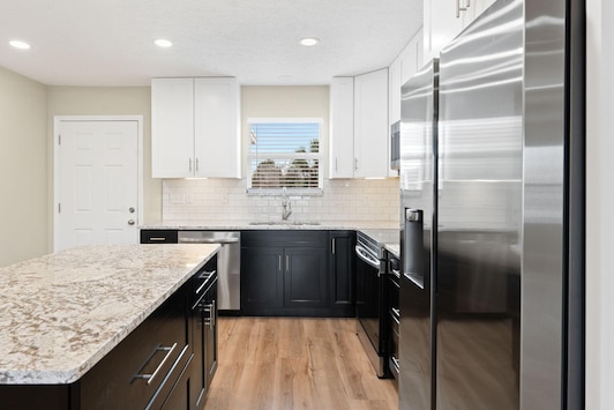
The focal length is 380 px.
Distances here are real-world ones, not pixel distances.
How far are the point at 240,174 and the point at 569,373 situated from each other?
3822 millimetres

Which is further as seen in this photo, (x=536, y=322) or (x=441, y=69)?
(x=441, y=69)

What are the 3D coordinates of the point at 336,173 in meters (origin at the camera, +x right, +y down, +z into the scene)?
(0.31, -0.34, 4.11)

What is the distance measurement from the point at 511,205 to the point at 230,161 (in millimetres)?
3462

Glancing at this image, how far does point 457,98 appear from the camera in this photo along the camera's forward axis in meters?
1.10

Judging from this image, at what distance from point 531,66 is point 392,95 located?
293cm

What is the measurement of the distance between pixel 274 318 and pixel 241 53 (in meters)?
2.56

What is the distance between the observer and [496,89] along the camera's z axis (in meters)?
0.90

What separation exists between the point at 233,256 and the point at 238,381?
4.75ft

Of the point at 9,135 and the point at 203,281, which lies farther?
the point at 9,135

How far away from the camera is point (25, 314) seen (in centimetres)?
108

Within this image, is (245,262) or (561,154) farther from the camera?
(245,262)

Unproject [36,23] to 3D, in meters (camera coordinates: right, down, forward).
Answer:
(-1.97, -1.32, 2.59)

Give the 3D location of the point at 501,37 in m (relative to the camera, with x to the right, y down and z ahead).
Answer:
(0.44, -0.38, 0.88)

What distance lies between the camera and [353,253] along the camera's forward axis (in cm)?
382

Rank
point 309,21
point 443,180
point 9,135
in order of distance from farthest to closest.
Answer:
point 9,135
point 309,21
point 443,180

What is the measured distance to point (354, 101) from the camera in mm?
4007

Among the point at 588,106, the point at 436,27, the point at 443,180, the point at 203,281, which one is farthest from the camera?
the point at 203,281

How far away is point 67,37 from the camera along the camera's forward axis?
2.86 m

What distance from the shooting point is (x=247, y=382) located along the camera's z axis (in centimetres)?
254

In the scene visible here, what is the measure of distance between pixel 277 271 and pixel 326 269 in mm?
491

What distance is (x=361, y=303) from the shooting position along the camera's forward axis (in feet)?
10.7

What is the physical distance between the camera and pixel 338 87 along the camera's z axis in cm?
402
